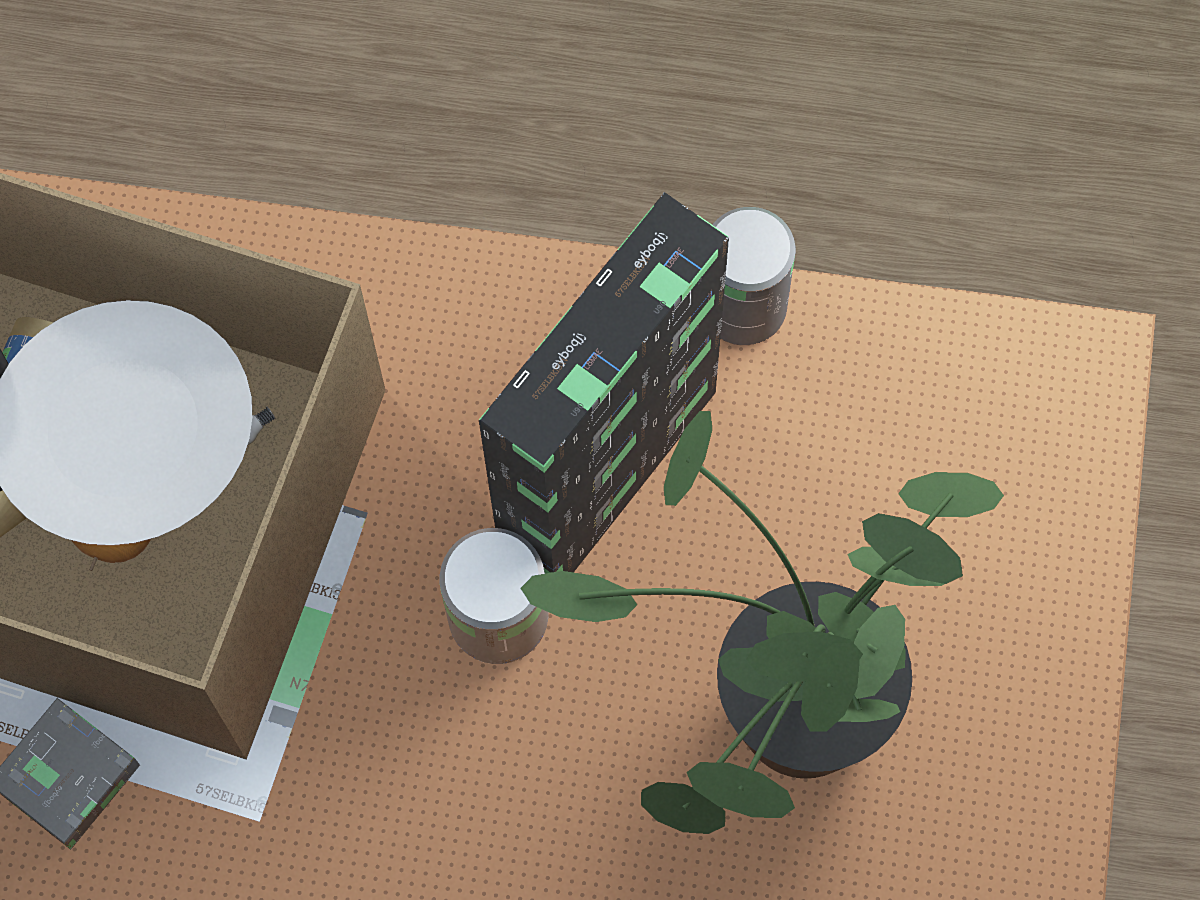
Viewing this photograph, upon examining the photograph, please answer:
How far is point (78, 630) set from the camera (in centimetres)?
214.0

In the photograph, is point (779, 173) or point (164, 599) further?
point (779, 173)

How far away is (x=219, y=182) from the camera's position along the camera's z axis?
316.2 cm

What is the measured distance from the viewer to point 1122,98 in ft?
10.442

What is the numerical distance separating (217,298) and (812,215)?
1.162 meters

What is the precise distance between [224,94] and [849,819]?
4.636 ft

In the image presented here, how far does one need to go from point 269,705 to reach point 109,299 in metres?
0.336

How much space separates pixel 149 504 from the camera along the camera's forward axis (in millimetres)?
2001

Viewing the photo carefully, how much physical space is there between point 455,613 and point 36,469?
1.010ft

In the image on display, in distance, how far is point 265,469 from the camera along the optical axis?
217.7 centimetres

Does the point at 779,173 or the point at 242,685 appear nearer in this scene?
the point at 242,685

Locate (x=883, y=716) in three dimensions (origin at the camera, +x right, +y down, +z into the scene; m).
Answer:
(0.179, 0.169, 1.835)

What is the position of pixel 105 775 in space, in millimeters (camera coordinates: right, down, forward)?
(-355, 234, 2082)

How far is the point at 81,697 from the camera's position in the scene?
209.2cm

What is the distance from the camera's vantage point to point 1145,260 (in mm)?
3123

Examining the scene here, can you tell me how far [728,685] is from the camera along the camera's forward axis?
200.1cm

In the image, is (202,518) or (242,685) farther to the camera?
(202,518)
